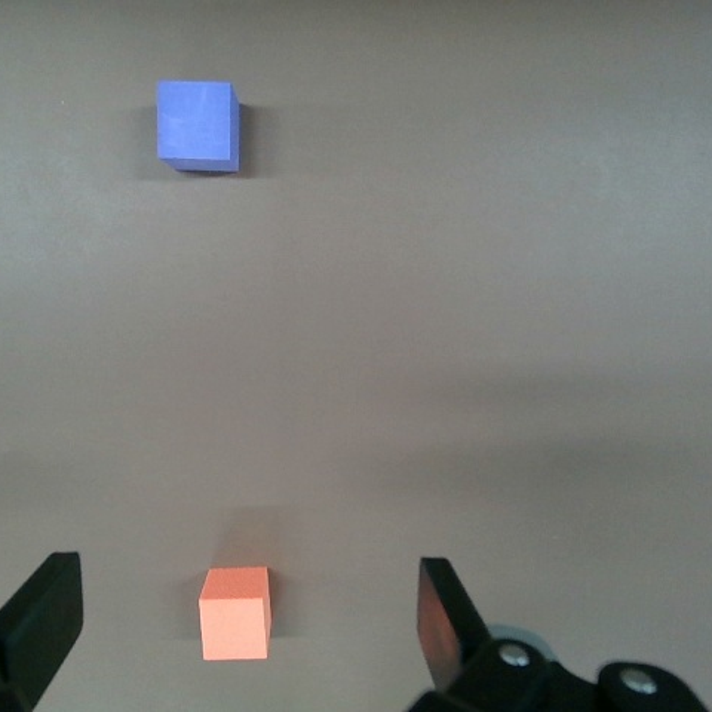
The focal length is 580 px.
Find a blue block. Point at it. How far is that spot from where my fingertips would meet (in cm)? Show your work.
Where the fingertips would meet: pixel (255, 567), depth ~ 16.4 cm
Blue block: pixel (198, 111), depth ~ 45.4 cm
Forward = object depth - fingertip depth = 45.4 - 16.4 = 29.0 cm
Right of the fingertips ~ -6.5 cm
Down from the fingertips ~ -25.6 cm
Distance = sqrt(forward**2 + right**2 + down**2) = sqrt(29.0**2 + (-6.5)**2 + (-25.6)**2) = 39.2 cm
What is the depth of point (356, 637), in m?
0.597
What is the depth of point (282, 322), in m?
0.543
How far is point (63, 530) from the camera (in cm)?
58.2
